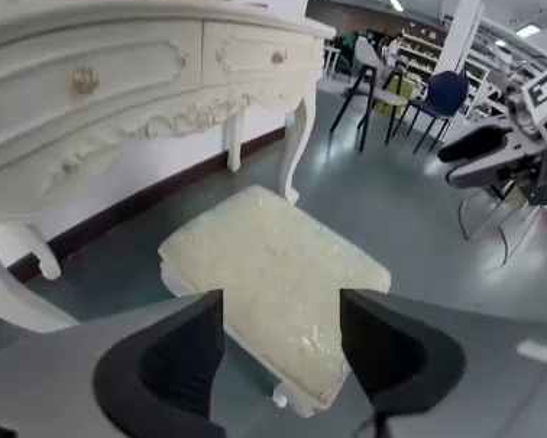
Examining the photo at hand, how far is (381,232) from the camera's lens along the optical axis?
1.162 metres

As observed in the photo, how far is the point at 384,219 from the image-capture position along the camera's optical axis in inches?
48.42

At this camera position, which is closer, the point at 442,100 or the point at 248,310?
the point at 248,310

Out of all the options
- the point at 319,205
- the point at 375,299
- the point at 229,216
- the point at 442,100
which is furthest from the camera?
the point at 442,100

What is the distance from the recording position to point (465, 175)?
214mm

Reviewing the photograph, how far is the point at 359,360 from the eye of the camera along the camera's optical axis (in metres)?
0.079

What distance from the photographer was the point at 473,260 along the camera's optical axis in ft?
3.477

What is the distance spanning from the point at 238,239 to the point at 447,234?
55.11 inches

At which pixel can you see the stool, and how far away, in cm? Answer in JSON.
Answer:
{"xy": [275, 279], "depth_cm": 40.4}

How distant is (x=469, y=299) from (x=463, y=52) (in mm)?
2499

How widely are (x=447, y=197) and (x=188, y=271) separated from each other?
6.196 ft

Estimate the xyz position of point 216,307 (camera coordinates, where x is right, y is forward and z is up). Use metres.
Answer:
(-0.022, 0.082, -0.034)

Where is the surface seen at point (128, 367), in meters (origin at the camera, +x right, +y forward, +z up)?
(-0.034, 0.043, -0.037)

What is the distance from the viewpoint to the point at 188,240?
42.7 cm

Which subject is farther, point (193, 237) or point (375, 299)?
point (193, 237)

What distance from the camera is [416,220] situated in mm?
1247

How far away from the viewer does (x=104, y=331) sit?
0.165 ft

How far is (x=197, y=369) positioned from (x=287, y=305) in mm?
323
